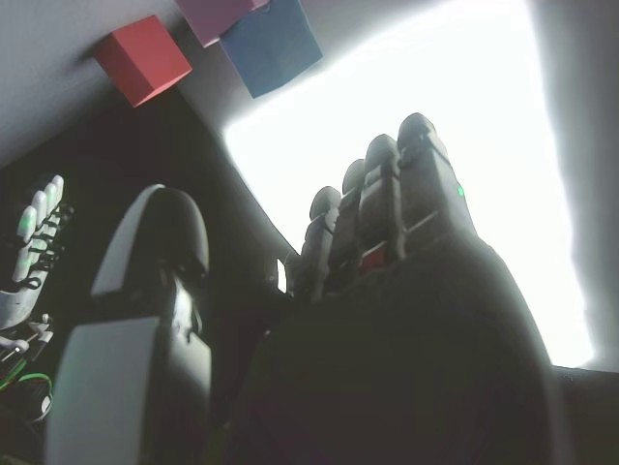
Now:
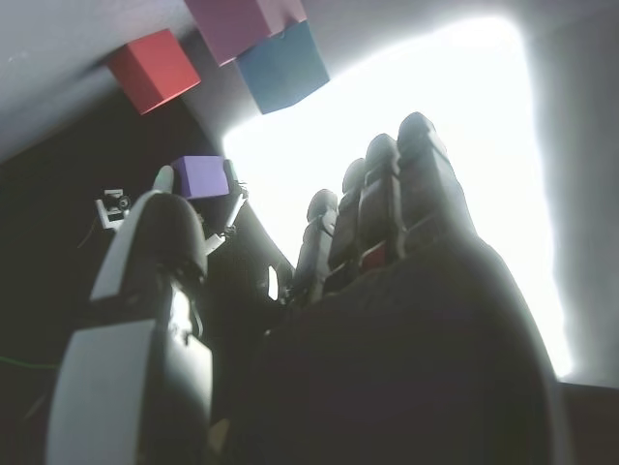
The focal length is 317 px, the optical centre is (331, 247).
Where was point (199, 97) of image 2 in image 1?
[196, 89]
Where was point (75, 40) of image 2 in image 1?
[51, 29]
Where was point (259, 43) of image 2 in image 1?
[244, 18]
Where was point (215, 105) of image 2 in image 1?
[213, 96]
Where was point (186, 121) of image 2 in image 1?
[186, 116]
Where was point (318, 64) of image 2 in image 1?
[309, 38]
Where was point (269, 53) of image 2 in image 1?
[255, 30]
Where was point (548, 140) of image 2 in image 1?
[565, 114]
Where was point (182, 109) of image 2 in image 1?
[181, 104]
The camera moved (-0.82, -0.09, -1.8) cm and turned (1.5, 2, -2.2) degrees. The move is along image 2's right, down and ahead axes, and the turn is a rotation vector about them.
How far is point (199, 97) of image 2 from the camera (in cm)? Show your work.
Same point in image 1: (196, 89)
Lens distortion: small
With the camera's turn undone = (196, 89) rotated by (-1.5, -2, 2.2) degrees = (191, 92)
Shift in x = 191 - 199 = -8 px, too small to triangulate
Depth by eye ~ 66.3 cm
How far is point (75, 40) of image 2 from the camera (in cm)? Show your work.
Same point in image 1: (51, 29)
Lens distortion: too large to triangulate
Depth by eye ~ 23.5 cm
